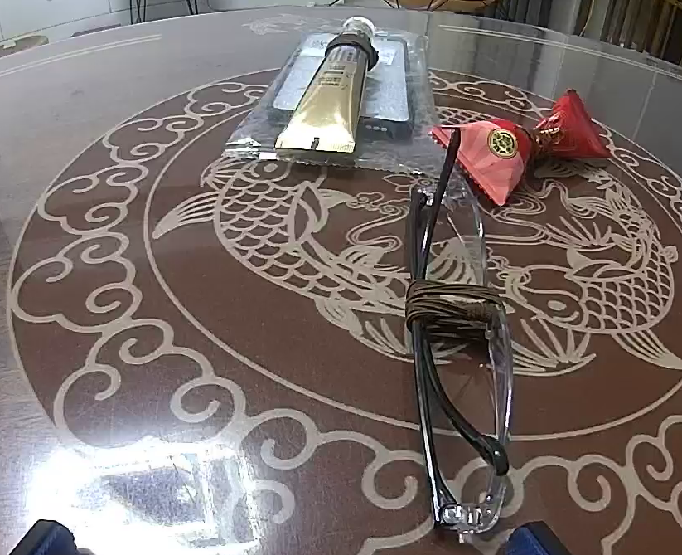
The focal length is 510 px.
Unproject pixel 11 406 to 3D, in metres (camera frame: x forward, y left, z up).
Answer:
(0.125, 0.098, -0.034)

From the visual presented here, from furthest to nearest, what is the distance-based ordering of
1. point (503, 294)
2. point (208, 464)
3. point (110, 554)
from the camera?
1. point (503, 294)
2. point (208, 464)
3. point (110, 554)

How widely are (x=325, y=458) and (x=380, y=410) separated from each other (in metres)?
0.021

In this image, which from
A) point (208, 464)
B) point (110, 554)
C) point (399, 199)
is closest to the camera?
point (110, 554)

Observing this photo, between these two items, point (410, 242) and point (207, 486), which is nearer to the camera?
point (207, 486)

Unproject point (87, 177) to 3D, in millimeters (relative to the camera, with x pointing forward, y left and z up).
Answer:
(217, 117, 52)

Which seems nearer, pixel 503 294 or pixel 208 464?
pixel 208 464

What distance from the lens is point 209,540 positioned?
4.10 inches

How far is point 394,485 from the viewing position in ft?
0.390

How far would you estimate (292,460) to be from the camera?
0.122 m

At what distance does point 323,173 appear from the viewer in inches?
8.77

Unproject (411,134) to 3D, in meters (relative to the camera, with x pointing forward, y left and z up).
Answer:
(0.240, -0.035, 0.070)

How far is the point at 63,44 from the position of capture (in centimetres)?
40.6

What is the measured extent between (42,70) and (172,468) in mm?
383

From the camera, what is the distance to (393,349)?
0.151 metres

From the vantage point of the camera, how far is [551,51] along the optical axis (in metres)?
0.454

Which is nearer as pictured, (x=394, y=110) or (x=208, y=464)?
(x=208, y=464)

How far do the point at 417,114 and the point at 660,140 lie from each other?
21.4 centimetres

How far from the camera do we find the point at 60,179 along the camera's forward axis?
21.6cm

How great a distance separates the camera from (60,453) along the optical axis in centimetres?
11.6

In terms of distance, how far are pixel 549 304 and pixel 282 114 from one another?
0.152 metres

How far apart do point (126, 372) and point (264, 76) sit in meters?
0.236

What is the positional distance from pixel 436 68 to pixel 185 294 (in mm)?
276
